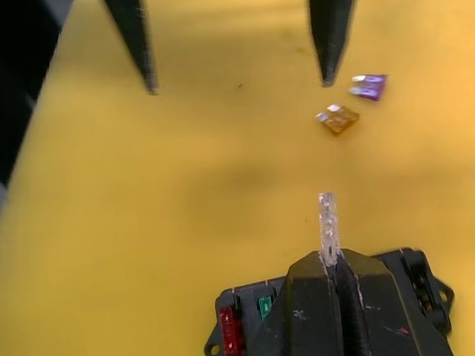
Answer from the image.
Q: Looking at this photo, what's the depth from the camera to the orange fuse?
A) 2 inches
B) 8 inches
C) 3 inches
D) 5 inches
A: B
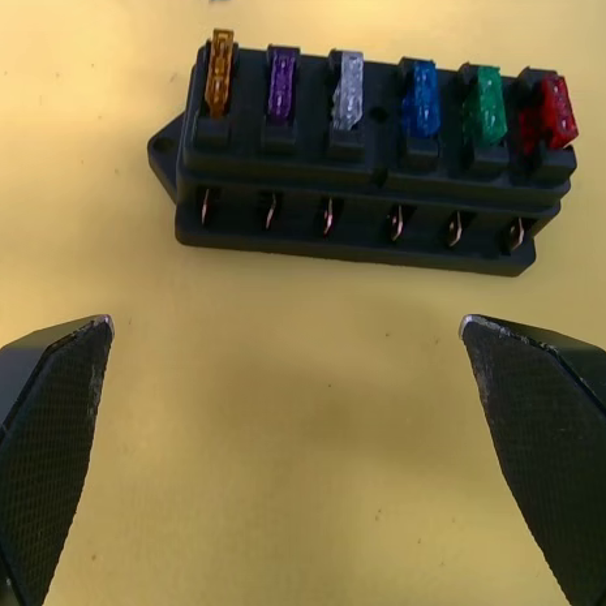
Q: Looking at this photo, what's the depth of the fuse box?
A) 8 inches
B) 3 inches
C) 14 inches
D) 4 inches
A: D
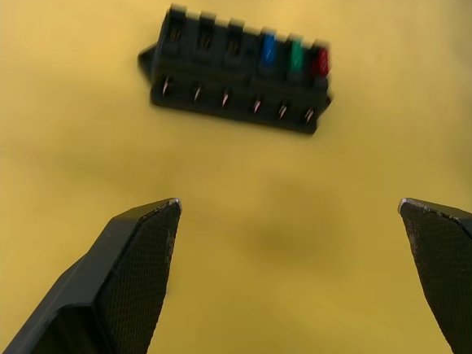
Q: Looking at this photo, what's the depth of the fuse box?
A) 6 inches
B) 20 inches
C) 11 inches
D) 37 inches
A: A
